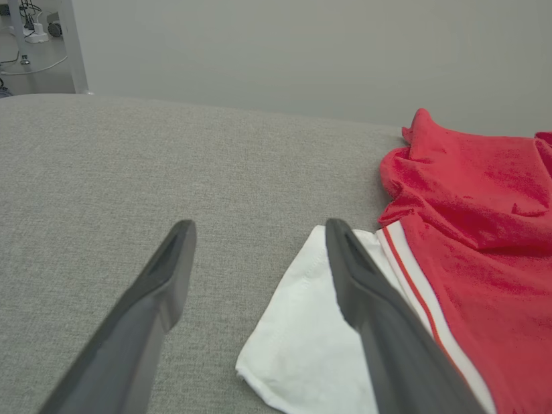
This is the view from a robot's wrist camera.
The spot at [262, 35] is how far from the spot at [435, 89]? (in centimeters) 34.7 cm
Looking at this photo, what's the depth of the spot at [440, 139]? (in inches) 14.3 in
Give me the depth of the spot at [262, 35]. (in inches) 22.7 in
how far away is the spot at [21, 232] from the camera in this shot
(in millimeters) 209 mm
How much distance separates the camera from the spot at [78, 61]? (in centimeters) 59.5 cm
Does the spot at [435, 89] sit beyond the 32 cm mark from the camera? yes
